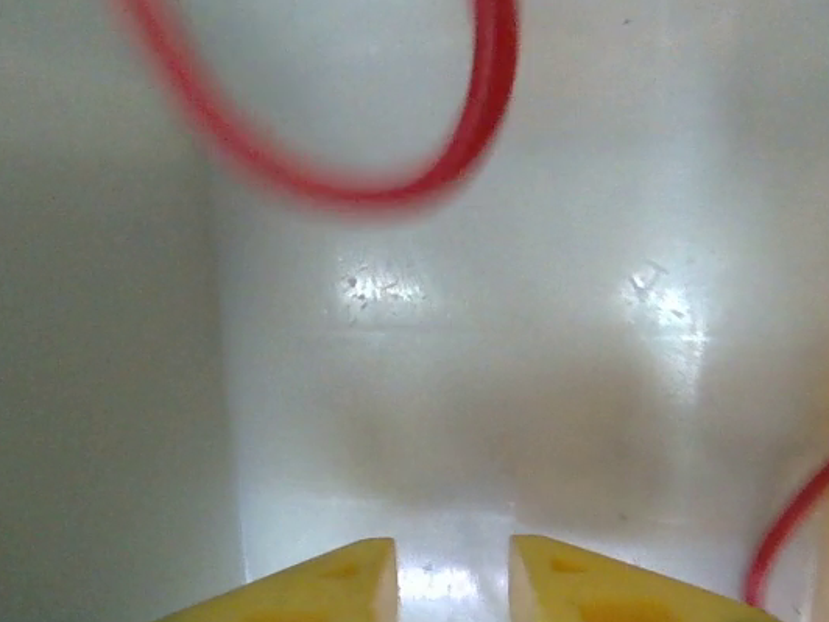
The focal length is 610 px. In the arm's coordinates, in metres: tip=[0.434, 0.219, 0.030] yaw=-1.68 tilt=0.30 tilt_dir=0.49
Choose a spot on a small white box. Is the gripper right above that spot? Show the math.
Small white box: at (443, 365)
Where the gripper would land: (463, 528)
Error right in the picture ≈ -0.002 m
Error up in the picture ≈ 0.029 m
Picture right, in the arm's axes = (cos(yaw), sin(yaw)) = (cos(-1.68), sin(-1.68)) = (-0.109, -0.994)
Picture up, in the arm's axes = (-sin(yaw), cos(yaw)) = (0.994, -0.109)
Move = error right · picture right + error up · picture up = -0.002 · (-0.109, -0.994) + 0.029 · (0.994, -0.109) = (0.029, -0.001) m
New position = tip + move = (0.434, 0.219) + (0.029, -0.001) = (0.463, 0.218) m
Distance to move = √(0.029² + (-0.001)²) = 0.029 m
Lined up (within 0.02 m)? 0.029 ≥ 0.02, so no
